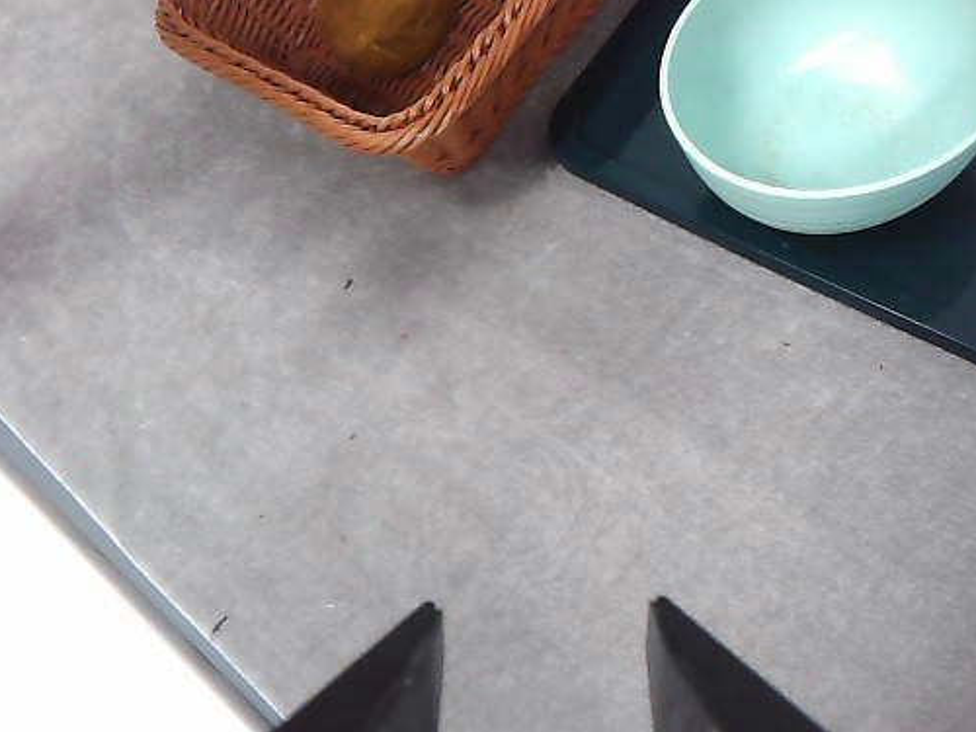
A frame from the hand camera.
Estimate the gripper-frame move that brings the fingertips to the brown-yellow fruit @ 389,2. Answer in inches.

2.7 to the left, 4.0 up, 13.1 forward

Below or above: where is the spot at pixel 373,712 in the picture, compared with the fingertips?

below

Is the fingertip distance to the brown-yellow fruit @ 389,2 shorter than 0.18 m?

no

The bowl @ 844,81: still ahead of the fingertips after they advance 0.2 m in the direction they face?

yes

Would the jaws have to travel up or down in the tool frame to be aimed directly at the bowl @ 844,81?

up

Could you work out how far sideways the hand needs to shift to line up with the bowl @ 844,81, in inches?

4.9 to the right

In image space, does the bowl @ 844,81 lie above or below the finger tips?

above

